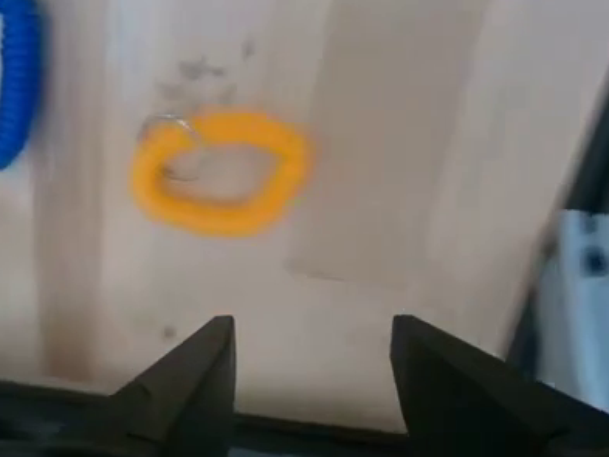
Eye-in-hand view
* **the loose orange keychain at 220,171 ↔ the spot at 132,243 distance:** 45 mm
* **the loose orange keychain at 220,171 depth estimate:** 175 mm
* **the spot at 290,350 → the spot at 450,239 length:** 77 mm
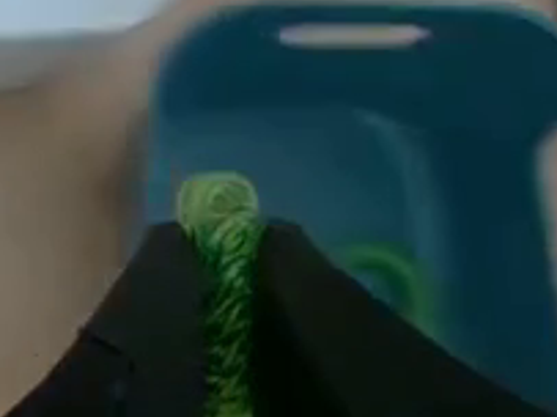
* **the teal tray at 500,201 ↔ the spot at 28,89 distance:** 161 mm
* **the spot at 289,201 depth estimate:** 311 mm
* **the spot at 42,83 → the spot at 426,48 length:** 123 mm
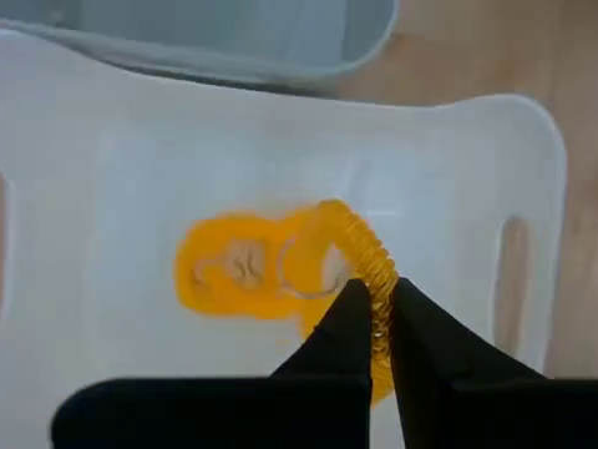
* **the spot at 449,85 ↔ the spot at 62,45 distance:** 169 mm
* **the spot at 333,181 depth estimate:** 202 mm
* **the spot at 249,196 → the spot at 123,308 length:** 80 mm
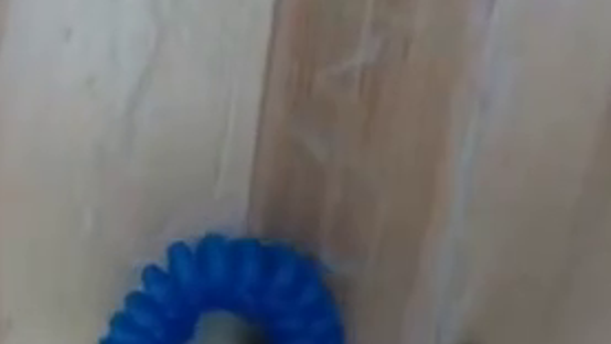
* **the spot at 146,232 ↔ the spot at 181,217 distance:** 5 mm
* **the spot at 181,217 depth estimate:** 91 mm
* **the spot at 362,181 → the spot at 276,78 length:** 17 mm
